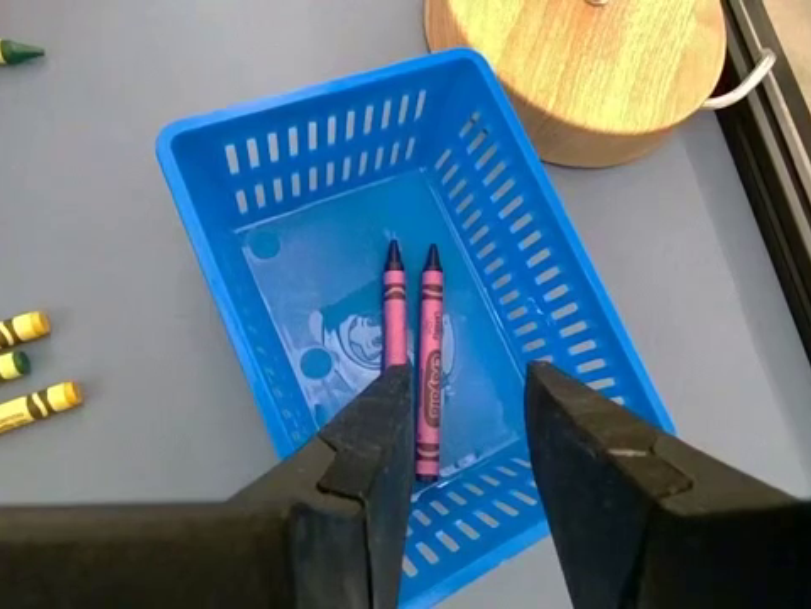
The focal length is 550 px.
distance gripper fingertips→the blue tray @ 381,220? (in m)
Straight-line range from the fingertips to the blue tray @ 381,220: 0.132 m.
